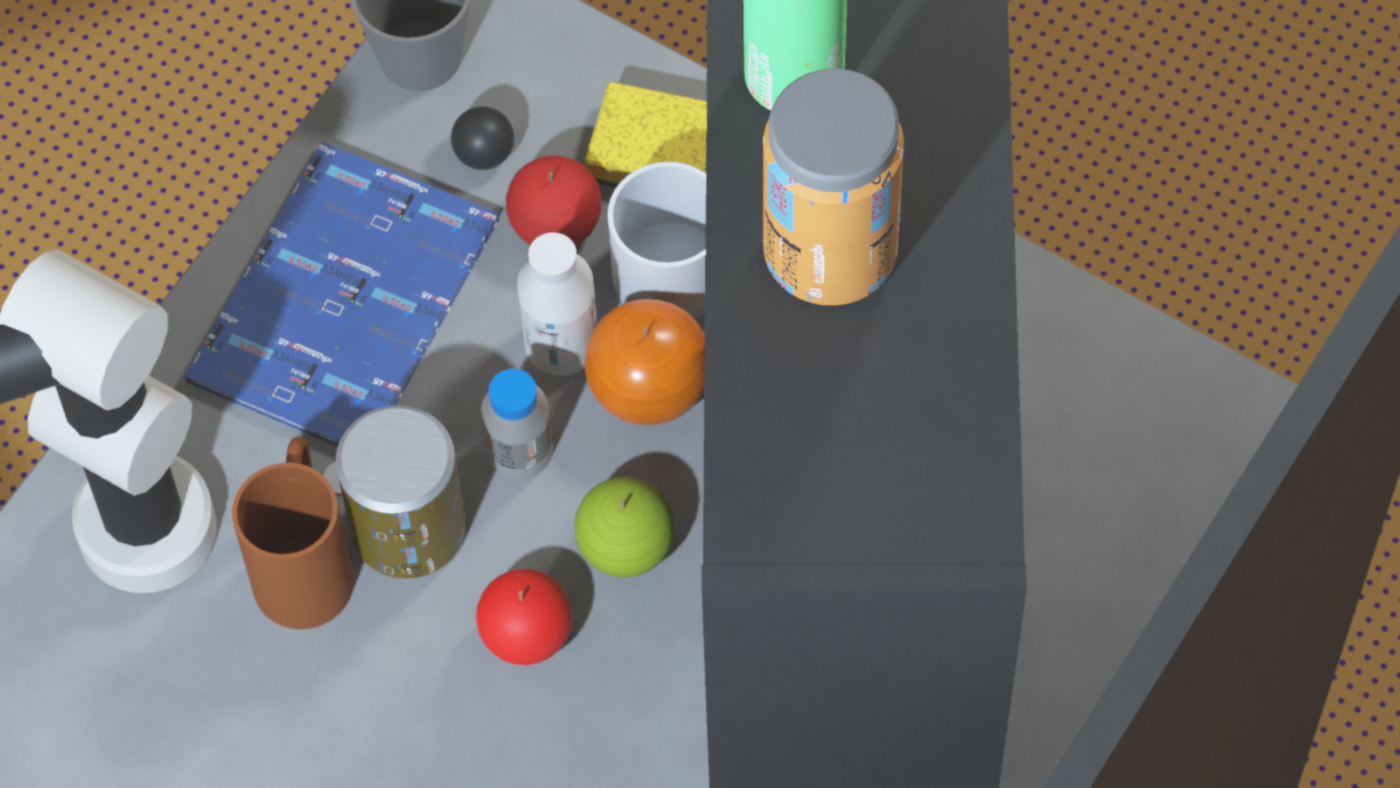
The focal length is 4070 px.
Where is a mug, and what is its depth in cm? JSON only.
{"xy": [660, 236], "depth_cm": 271.1}
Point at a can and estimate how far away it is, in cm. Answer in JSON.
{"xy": [401, 491], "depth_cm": 251.3}
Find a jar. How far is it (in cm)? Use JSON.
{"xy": [832, 186], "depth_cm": 199.4}
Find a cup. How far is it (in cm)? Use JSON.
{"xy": [415, 38], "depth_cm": 268.8}
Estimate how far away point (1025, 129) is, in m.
3.694
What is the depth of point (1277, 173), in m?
3.670
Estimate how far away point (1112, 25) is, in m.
3.742
